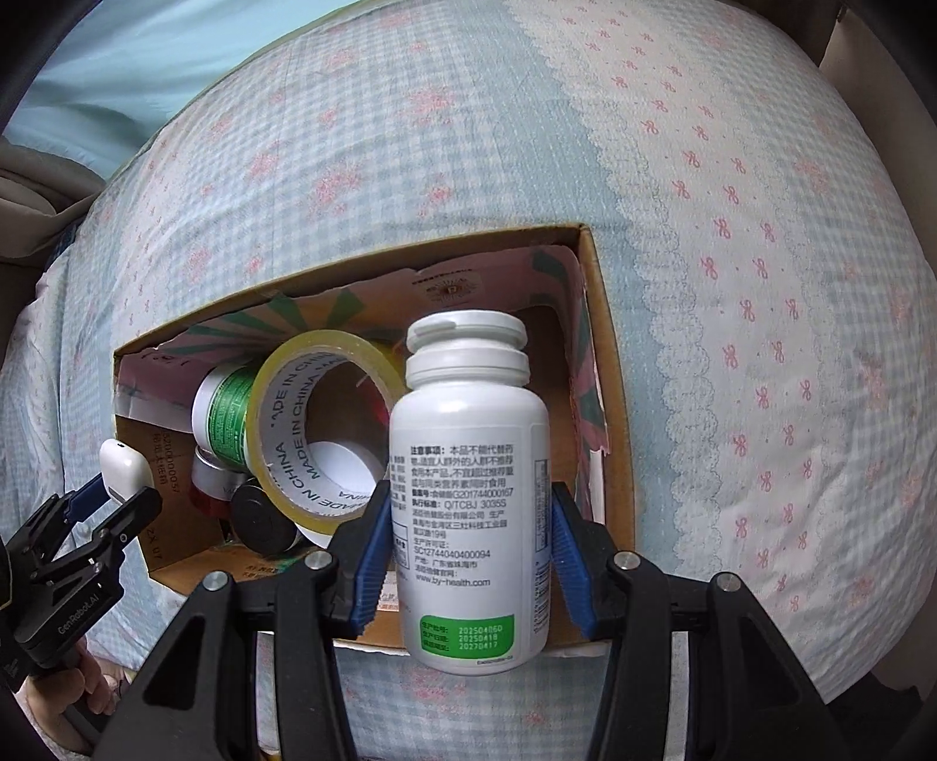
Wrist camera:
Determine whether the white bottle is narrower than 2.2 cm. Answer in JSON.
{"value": false}
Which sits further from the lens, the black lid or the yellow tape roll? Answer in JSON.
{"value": "black lid"}
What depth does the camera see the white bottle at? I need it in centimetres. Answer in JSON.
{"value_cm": 8.4}
